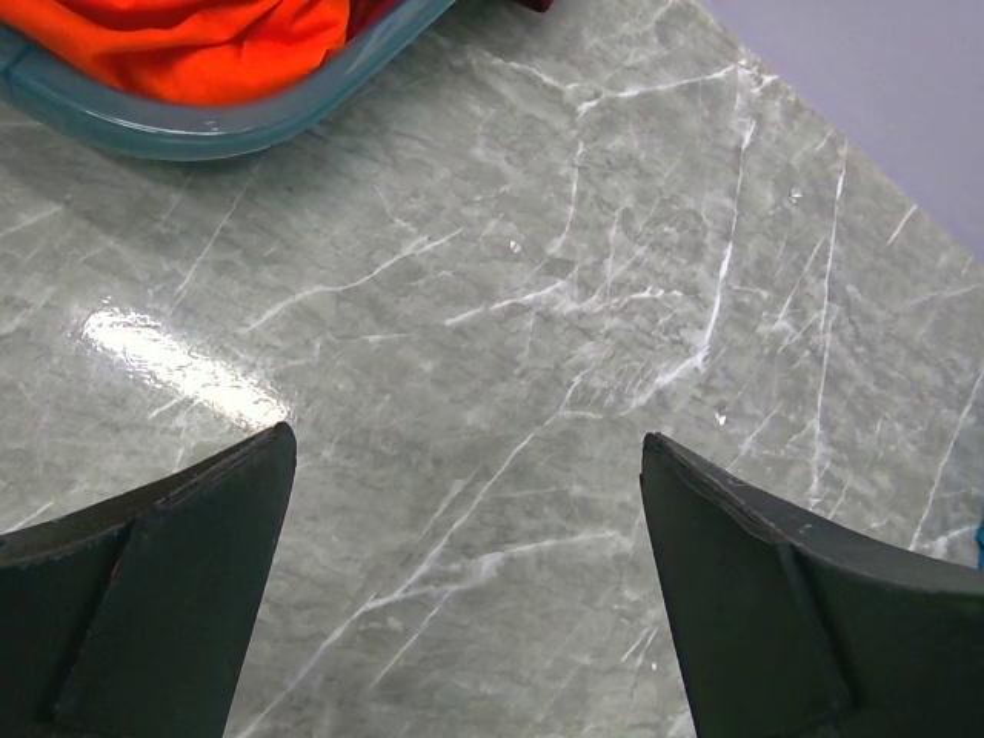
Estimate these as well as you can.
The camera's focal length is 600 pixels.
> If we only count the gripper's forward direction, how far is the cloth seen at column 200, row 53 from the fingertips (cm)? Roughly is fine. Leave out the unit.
15
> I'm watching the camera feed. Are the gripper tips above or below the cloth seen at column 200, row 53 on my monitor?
below
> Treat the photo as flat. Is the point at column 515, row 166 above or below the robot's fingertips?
above
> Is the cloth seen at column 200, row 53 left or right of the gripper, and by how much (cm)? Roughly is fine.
left: 11
